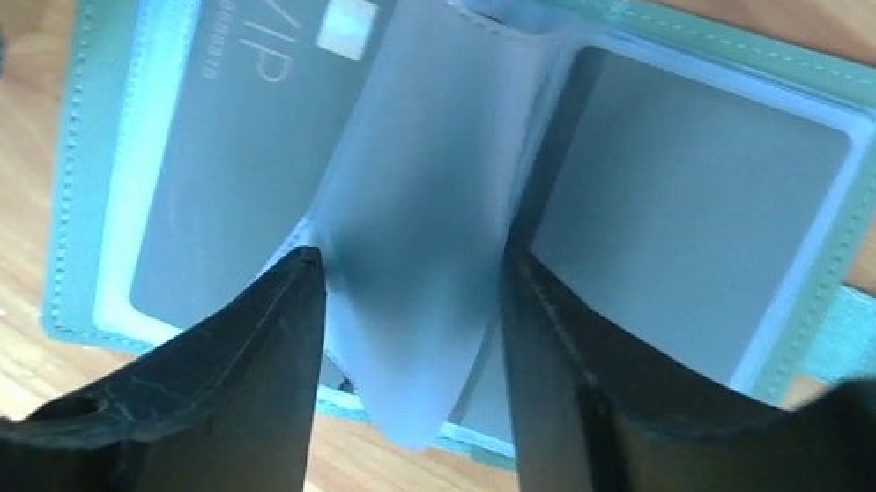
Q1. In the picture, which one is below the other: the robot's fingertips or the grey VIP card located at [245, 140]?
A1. The robot's fingertips

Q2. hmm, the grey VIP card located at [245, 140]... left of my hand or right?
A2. Left

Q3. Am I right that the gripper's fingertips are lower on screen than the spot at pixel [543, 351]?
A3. No

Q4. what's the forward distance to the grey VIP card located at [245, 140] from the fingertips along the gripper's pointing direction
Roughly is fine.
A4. ~0.02 meters

